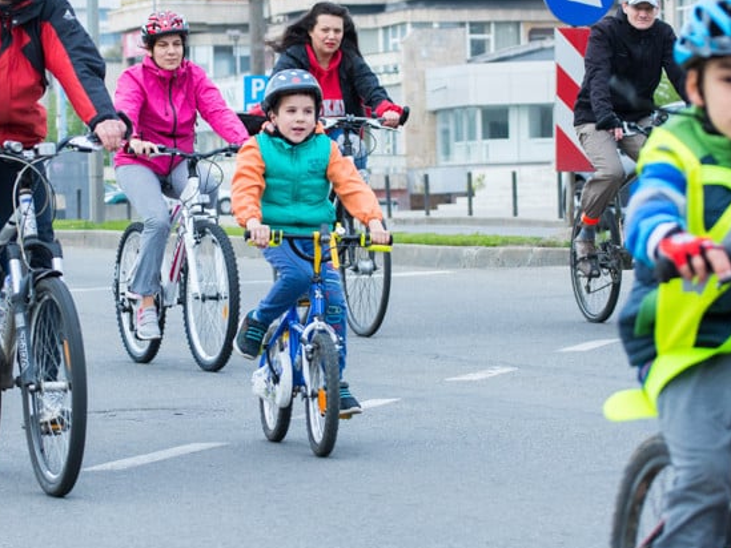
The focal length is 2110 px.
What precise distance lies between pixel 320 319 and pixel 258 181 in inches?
24.7

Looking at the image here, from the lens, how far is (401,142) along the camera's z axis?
77291 mm

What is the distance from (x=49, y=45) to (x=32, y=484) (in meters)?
1.64

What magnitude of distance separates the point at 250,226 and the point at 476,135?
6623 cm

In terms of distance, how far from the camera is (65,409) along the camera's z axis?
718 centimetres

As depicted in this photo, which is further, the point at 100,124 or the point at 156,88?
the point at 156,88

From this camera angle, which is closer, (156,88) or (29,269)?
(29,269)

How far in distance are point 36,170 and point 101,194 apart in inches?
1105

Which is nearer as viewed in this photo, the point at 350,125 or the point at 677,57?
the point at 677,57

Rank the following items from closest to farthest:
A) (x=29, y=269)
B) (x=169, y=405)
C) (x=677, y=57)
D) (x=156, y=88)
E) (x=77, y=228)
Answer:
1. (x=677, y=57)
2. (x=29, y=269)
3. (x=169, y=405)
4. (x=156, y=88)
5. (x=77, y=228)

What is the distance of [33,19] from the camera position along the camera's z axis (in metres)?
7.84

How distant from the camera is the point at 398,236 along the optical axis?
859 inches

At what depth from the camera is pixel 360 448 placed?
327 inches

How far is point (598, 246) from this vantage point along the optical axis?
504 inches

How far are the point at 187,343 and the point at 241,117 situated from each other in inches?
77.9

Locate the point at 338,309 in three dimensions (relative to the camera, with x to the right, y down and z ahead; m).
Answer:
(-0.10, 0.14, 8.21)

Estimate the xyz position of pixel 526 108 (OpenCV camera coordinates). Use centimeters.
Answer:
(555, -571, 7288)

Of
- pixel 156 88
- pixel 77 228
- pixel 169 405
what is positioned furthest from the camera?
pixel 77 228

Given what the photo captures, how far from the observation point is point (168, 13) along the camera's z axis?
12.0 metres

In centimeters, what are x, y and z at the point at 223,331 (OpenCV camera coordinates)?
(-76, 31, 1124)

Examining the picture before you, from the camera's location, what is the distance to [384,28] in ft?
255

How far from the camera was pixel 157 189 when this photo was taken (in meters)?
11.6

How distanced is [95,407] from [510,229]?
24.2 metres
